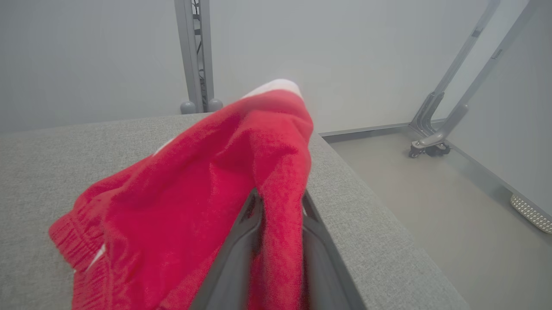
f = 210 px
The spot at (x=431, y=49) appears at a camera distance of 73.4 centimetres.
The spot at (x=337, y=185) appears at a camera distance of 23.9 centimetres.
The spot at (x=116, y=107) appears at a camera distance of 51.1 centimetres.
